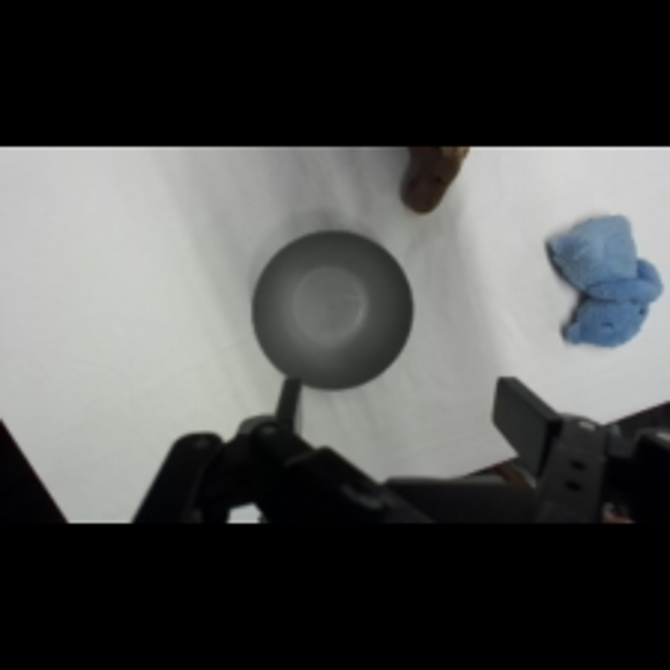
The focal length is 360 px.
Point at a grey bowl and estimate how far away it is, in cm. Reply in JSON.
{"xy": [330, 309], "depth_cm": 44.9}
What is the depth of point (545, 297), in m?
0.454
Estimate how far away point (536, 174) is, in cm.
42.2
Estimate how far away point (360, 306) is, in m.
0.448
